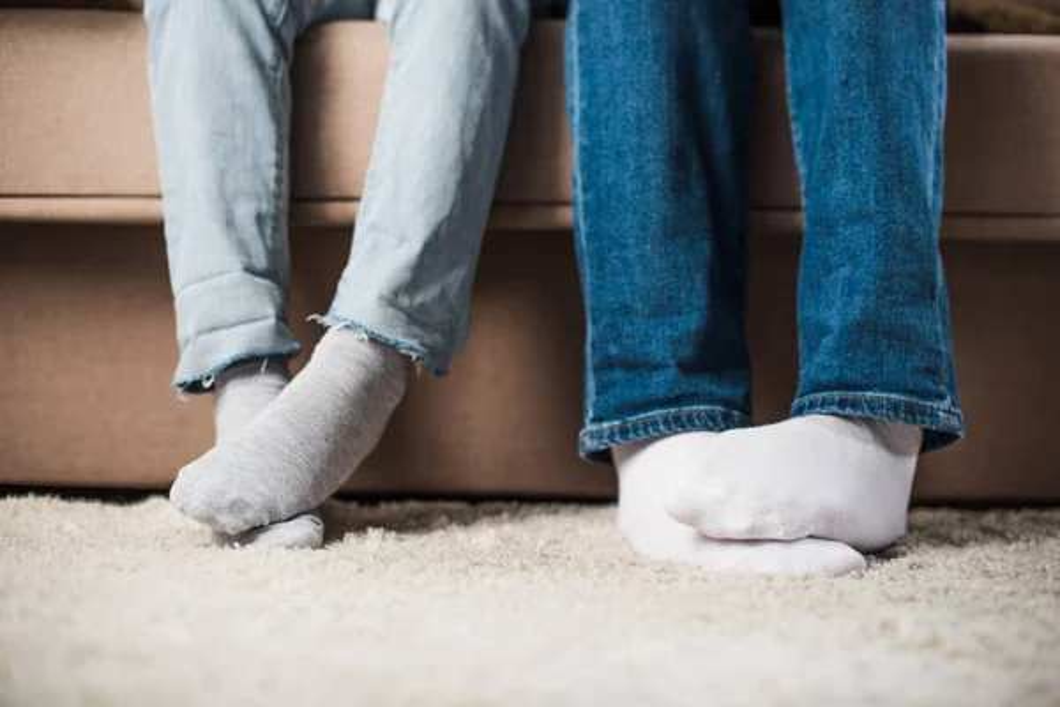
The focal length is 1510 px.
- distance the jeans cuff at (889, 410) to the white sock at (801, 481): 9.8 centimetres
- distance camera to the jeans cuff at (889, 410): 112.5 centimetres
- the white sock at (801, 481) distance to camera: 108.2 centimetres
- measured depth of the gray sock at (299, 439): 115.5 centimetres
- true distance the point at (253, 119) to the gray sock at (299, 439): 29.8 centimetres
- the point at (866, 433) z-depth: 113.6 centimetres
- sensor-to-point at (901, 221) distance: 113.5 centimetres
